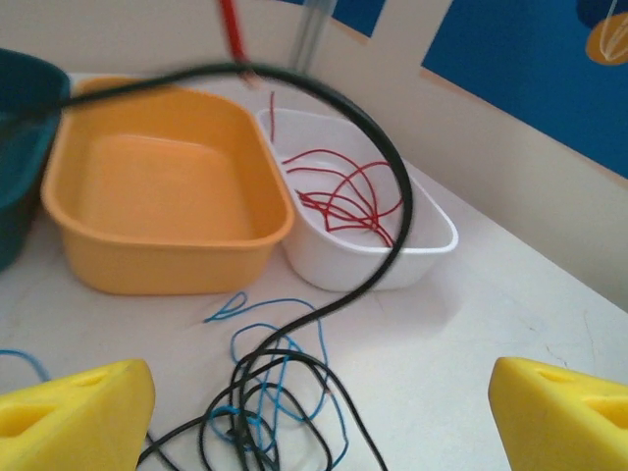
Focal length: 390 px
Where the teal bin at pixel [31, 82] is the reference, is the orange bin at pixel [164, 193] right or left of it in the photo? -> Right
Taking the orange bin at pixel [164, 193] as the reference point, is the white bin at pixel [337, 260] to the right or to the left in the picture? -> Right
